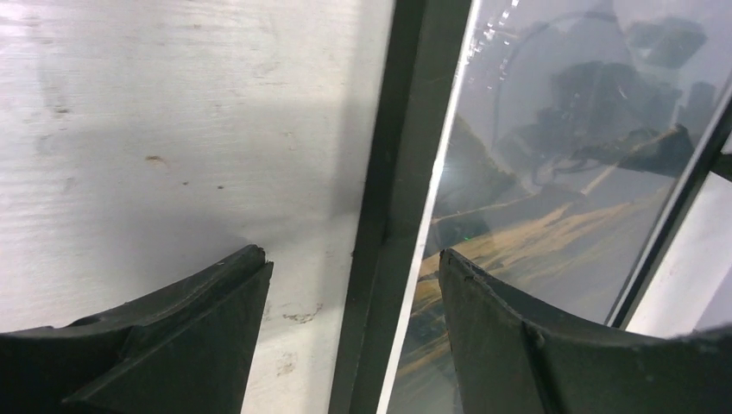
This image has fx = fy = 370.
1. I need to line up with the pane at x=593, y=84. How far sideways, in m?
Right 0.132 m.
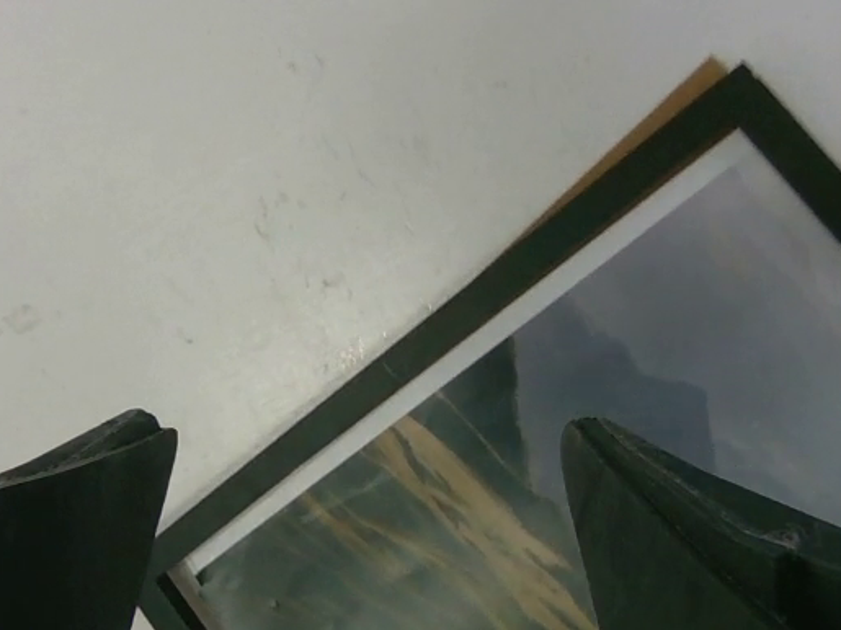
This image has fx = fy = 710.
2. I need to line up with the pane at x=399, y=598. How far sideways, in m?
Right 0.016 m.
